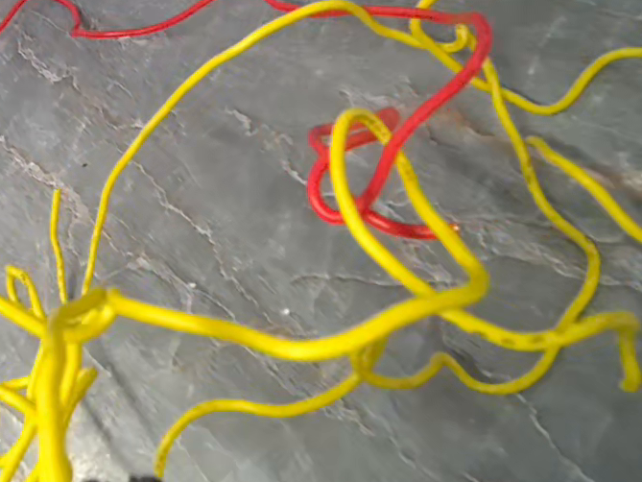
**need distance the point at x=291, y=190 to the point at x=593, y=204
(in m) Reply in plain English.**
The 3D distance between the point at x=291, y=190 and the point at x=593, y=204 comes to 0.086 metres.

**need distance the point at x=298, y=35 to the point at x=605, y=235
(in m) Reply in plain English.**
The 3D distance between the point at x=298, y=35 and the point at x=605, y=235 comes to 0.116 metres.

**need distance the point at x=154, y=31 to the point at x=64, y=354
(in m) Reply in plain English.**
The 3D distance between the point at x=154, y=31 and the point at x=64, y=354 comes to 0.209 metres.

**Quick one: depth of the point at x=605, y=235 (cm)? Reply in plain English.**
The camera is separated from the point at x=605, y=235 by 21.8 centimetres.

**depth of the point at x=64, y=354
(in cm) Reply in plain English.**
The depth of the point at x=64, y=354 is 8.5 centimetres.

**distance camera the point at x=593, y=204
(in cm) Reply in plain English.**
The point at x=593, y=204 has a depth from the camera of 22.1 centimetres.

